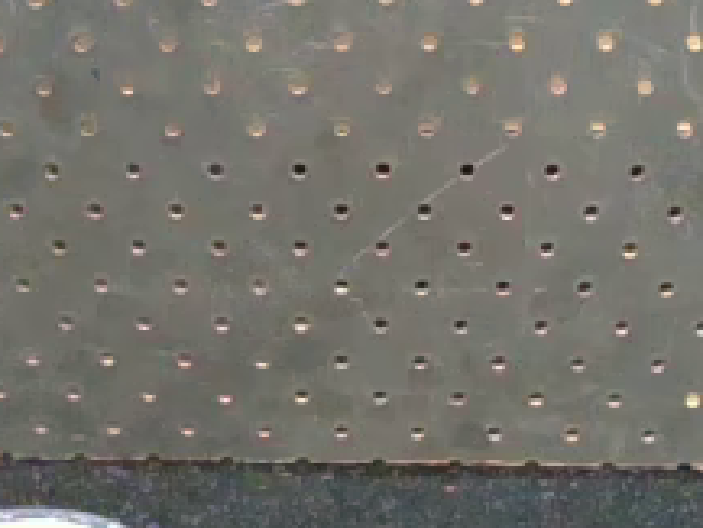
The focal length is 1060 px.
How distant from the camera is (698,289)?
0.337 meters

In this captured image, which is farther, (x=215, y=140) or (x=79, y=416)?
(x=79, y=416)

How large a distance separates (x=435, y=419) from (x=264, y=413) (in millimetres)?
57

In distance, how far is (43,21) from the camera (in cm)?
31.4

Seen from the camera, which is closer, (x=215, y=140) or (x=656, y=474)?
(x=215, y=140)

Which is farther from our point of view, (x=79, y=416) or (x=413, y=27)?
(x=79, y=416)

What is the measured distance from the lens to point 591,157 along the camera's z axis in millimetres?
323

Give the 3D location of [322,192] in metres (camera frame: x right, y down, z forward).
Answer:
(-0.009, -0.022, 0.329)

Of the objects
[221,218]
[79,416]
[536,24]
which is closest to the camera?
[536,24]

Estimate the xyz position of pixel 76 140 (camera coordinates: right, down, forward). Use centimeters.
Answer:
(-8.5, -3.8, 32.6)

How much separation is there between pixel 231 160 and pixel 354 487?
0.115 m

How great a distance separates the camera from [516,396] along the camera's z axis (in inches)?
13.78

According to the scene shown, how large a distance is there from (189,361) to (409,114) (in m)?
0.108

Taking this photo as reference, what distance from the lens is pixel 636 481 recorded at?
1.166ft

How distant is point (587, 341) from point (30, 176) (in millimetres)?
184

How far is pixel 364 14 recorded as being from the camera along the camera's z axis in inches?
12.24

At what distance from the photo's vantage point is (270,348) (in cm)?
34.6

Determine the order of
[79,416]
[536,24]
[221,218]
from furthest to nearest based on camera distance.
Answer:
[79,416], [221,218], [536,24]

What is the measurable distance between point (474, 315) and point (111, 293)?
117 millimetres

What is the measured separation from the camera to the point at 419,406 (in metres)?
0.352

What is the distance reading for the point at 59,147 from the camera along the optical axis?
32.6 centimetres

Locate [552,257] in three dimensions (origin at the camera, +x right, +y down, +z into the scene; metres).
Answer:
(0.062, -0.002, 0.334)

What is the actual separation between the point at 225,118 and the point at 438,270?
8.1 centimetres
